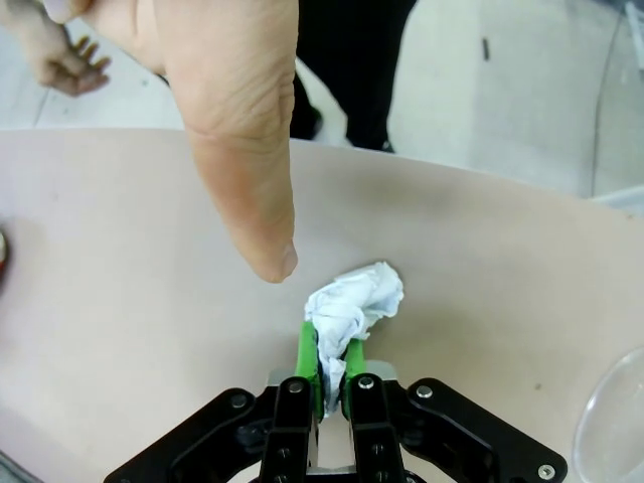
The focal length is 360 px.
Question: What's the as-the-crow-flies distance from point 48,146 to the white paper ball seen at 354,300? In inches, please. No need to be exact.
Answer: My estimate is 9 in.

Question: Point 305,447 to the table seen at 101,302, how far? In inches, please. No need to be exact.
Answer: About 6 in apart.

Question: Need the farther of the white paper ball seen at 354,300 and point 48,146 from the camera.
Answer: Point 48,146 is the more distant one.

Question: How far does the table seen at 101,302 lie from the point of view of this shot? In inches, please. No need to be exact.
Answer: 7 in.

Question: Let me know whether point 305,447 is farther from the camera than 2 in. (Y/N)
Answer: Y.

